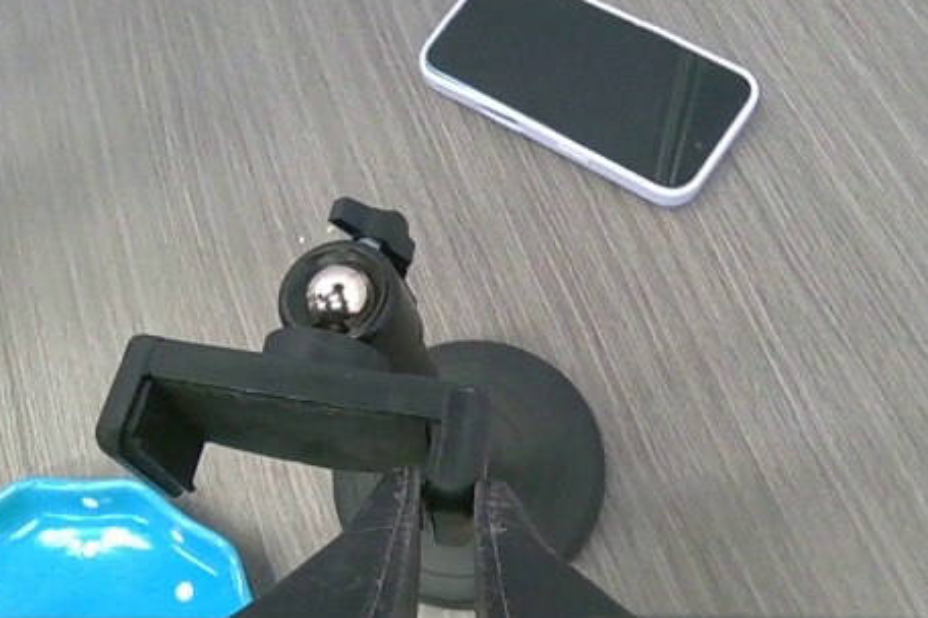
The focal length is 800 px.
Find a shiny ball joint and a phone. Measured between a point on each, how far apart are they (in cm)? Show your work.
Shiny ball joint: pixel (332, 291), depth ≈ 17.2 cm
Phone: pixel (591, 78), depth ≈ 36.9 cm
Gap across the image ≈ 15.4 cm
Depth gap = 36.9 − 17.2 = 19.7 cm
Straight-line distance = √(gap across the image² + depth gap²) = √(15.4² + 19.7²) = 25.0 cm
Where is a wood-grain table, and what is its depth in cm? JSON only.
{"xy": [865, 362], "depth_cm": 32.7}
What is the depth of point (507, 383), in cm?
33.6
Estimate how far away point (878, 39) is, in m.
0.367
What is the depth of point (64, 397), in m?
0.373
